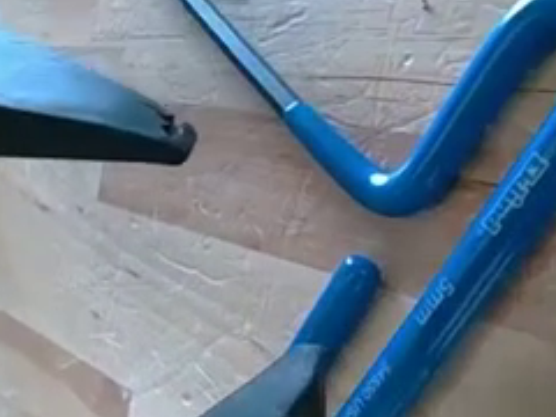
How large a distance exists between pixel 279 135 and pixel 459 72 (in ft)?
0.151

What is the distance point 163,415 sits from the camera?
0.183m

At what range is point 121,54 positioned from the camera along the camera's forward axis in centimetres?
21.4

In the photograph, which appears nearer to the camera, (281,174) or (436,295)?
(436,295)

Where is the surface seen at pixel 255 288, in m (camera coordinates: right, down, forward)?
(-0.004, 0.017, 0.163)

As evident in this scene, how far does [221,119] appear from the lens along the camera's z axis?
178mm

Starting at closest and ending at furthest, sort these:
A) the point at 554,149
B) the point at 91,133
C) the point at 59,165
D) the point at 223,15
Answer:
1. the point at 554,149
2. the point at 91,133
3. the point at 223,15
4. the point at 59,165

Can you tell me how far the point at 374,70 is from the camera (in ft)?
0.472

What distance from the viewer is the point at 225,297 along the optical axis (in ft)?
0.557

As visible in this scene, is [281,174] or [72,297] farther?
[72,297]

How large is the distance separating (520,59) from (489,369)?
1.99 inches

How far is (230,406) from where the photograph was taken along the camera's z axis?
0.085 meters

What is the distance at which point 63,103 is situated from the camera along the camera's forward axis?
0.146 m

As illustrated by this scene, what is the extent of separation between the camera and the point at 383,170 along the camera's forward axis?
13.9cm

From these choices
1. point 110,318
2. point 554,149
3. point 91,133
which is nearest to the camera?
point 554,149

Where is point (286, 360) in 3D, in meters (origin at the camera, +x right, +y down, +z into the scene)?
(0.001, 0.020, 0.101)

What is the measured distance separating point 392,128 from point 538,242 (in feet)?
0.123

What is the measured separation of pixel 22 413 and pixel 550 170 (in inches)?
7.26

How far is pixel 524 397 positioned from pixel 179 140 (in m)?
0.081

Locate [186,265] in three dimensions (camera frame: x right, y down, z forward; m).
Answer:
(-0.021, 0.014, 0.182)

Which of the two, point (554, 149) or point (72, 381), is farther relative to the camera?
point (72, 381)

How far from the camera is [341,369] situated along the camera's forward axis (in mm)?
142
